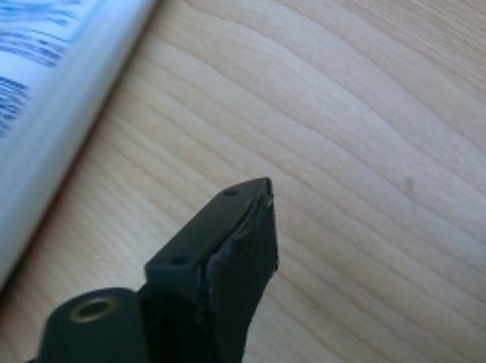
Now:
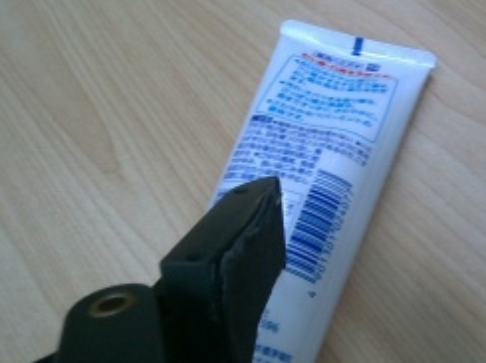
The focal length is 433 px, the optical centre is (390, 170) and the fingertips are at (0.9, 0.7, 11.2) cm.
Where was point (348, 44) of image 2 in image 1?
out of view
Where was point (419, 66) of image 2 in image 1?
out of view
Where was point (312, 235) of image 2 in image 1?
out of view
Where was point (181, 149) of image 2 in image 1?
out of view
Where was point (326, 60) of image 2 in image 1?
out of view
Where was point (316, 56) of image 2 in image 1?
out of view
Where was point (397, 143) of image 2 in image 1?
[123, 48]
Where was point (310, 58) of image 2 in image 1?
out of view
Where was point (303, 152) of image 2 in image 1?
out of view
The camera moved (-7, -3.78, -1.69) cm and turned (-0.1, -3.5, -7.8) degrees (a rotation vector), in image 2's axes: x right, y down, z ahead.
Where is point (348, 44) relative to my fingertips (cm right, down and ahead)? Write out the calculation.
In image 1: out of view, so can't triangulate
Depth by eye ~ 16.7 cm
Right of the camera = (x - centre x) * depth / focal length = (348 - 390) * 16.7 / 433 = -1.6 cm
Down from the camera = (y - centre y) * depth / focal length = (44 - 170) * 16.7 / 433 = -4.9 cm
From the fingertips = (right, down, depth) - fingertips = (-1.6, -4.9, 16.7) - (0.9, 0.7, 11.2) = (-2.5, -5.6, 5.5) cm
If I closed now, would that point be between the fingertips? no
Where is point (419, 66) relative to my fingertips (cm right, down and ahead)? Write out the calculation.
In image 1: out of view, so can't triangulate
Depth by eye ~ 16.3 cm
Right of the camera = (x - centre x) * depth / focal length = (419 - 390) * 16.3 / 433 = 1.1 cm
Down from the camera = (y - centre y) * depth / focal length = (66 - 170) * 16.3 / 433 = -3.9 cm
From the fingertips = (right, down, depth) - fingertips = (1.1, -3.9, 16.3) - (0.9, 0.7, 11.2) = (0.2, -4.6, 5.1) cm
If I closed now, would that point be between the fingertips? no
